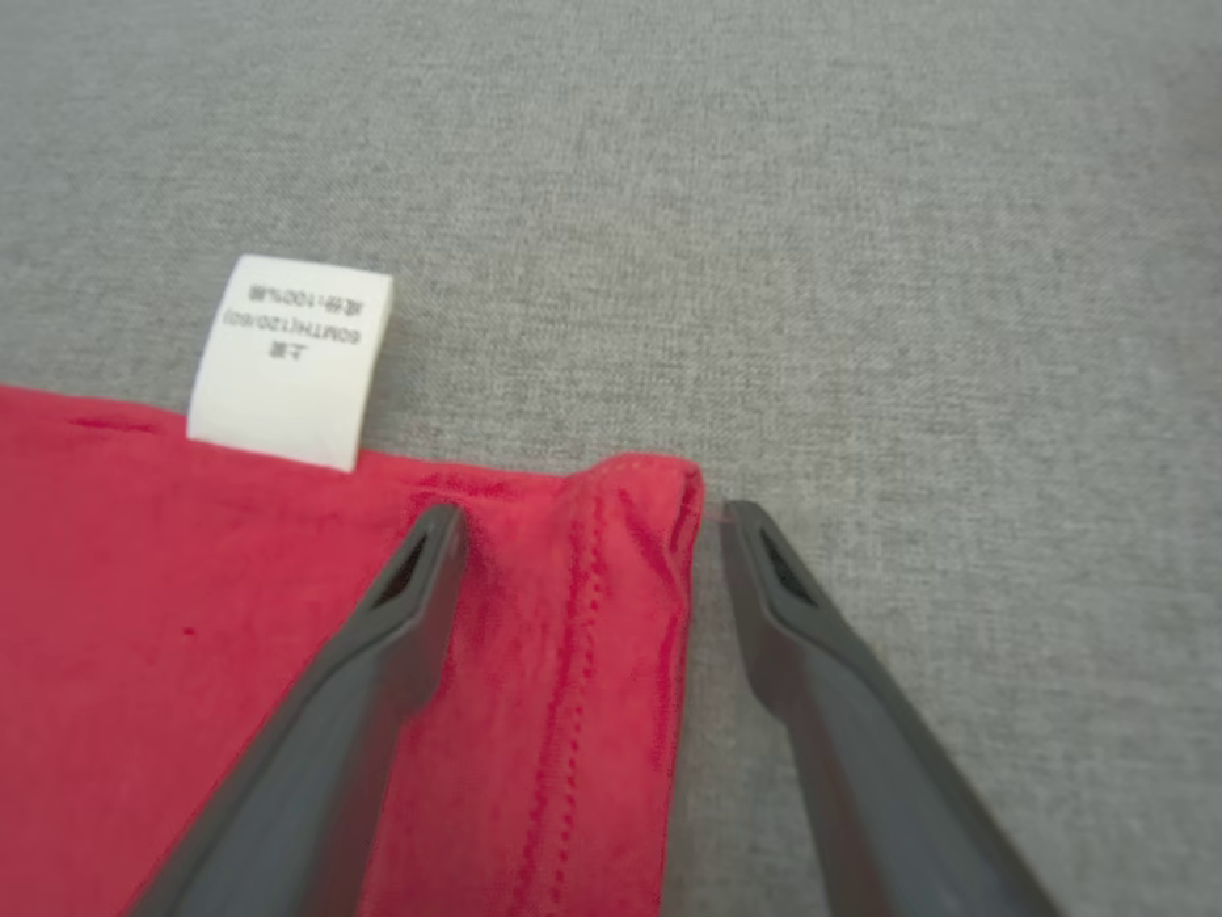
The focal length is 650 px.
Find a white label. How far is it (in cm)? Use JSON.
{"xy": [285, 371], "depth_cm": 10.2}
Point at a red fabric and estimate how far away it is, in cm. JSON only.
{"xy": [46, 588], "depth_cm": 10.0}
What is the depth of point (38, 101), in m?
0.16
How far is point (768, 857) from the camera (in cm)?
8.2
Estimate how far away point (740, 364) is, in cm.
11.2
